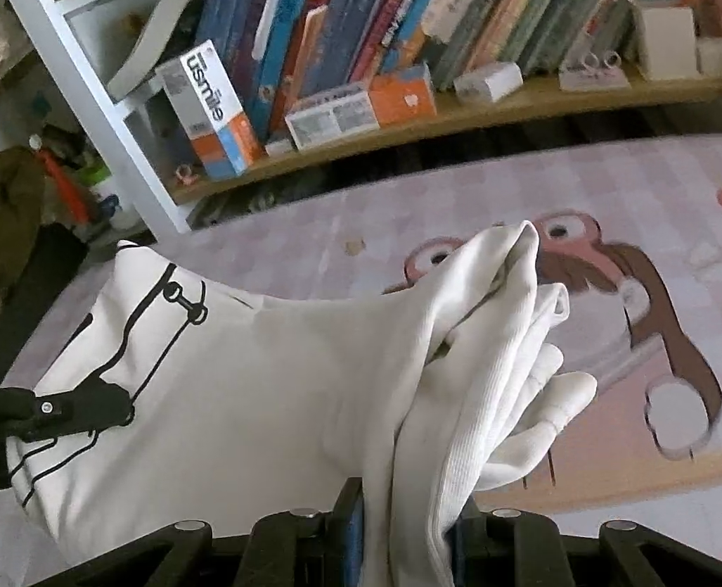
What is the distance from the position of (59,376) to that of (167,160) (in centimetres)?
44.3

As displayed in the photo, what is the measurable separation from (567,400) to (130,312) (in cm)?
18.5

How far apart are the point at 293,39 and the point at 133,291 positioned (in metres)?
0.392

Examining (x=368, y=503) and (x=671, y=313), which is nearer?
(x=368, y=503)

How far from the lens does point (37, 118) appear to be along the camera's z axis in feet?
2.757

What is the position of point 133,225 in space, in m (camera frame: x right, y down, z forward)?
(-0.313, -0.100, 0.673)

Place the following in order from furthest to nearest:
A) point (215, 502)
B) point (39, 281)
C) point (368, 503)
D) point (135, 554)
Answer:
point (39, 281) > point (215, 502) > point (368, 503) > point (135, 554)

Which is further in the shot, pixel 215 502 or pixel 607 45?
pixel 607 45

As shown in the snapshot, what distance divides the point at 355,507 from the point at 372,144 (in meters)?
0.446

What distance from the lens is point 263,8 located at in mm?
490

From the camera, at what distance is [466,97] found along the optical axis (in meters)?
0.478

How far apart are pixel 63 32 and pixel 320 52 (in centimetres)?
28.0

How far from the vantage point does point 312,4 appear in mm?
483

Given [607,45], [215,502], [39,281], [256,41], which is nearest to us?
[215,502]

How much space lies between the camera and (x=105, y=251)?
67.8 centimetres

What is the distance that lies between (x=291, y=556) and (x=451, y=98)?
500 millimetres

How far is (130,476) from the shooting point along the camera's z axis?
0.192 metres

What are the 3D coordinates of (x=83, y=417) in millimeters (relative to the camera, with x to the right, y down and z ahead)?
(-117, 48, 194)

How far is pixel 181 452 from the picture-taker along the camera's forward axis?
0.191m

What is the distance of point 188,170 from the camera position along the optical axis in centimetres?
59.0

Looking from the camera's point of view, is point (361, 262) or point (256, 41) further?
point (256, 41)

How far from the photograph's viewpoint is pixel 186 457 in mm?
189

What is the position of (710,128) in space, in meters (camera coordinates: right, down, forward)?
(0.328, -0.171, 0.406)
